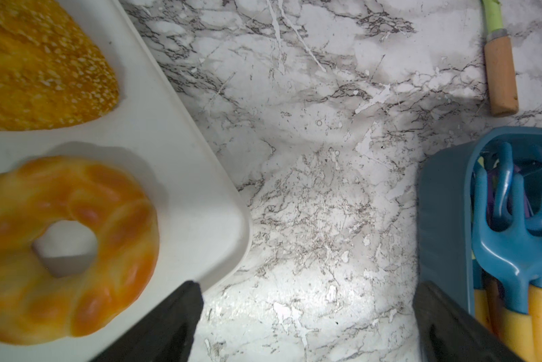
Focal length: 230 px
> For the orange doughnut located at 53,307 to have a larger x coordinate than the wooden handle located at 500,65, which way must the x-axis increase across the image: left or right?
left
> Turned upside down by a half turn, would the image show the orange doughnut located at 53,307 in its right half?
yes
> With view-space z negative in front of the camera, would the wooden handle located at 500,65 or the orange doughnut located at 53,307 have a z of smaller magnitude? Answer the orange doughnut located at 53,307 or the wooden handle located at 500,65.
the orange doughnut
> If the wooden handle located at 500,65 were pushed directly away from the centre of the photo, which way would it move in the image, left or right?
right
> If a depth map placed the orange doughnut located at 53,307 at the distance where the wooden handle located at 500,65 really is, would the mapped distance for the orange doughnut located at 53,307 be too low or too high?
too high
